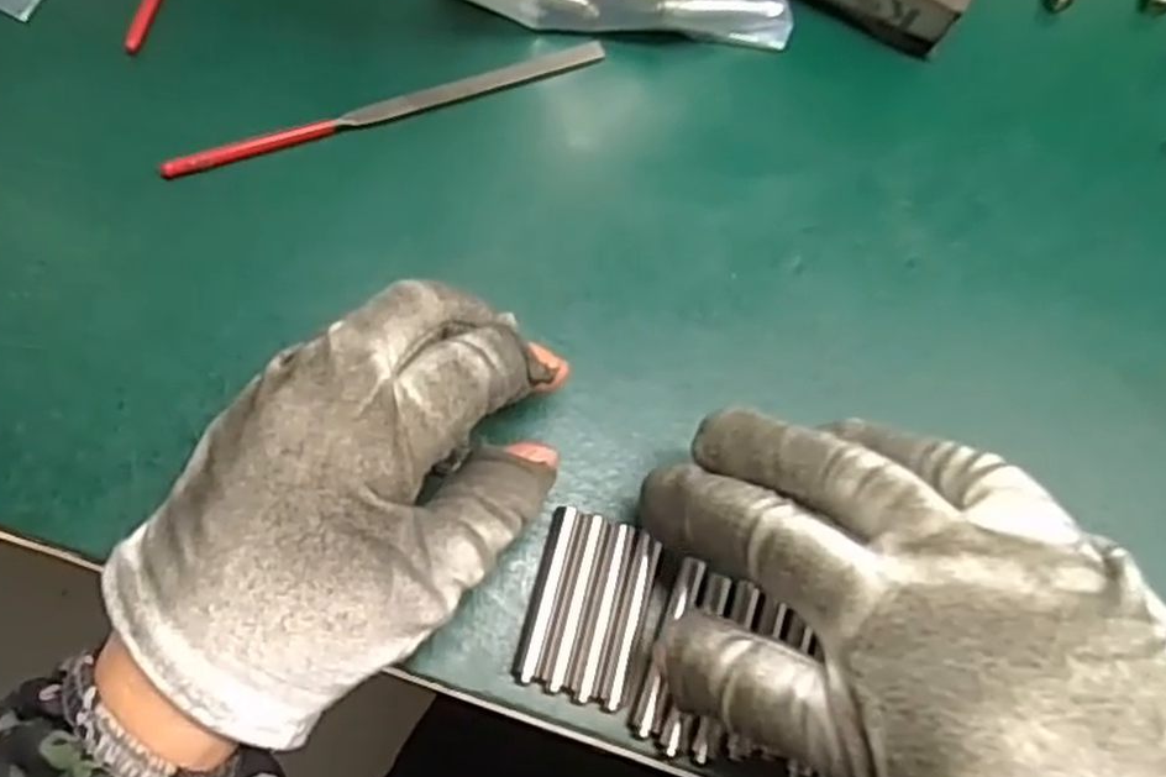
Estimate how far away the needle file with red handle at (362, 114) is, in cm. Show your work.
Opposite edges: (160, 173), (605, 50)
Physical size ≈ 15.9 cm
Apparent size = √((605 - 160)² + (173 - 50)²) = 462 px
Focal length ≈ 900 px
Depth = focal length × physical size / apparent size = 900 × 15.9 / 462 = 31.0 cm
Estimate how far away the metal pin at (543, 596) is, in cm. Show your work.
Opposite edges: (572, 508), (525, 686)
Physical size ≈ 5.1 cm
Apparent size = √((572 - 525)² + (686 - 508)²) = 184 px
Depth = focal length × physical size / apparent size = 900 × 5.1 / 184 = 24.9 cm
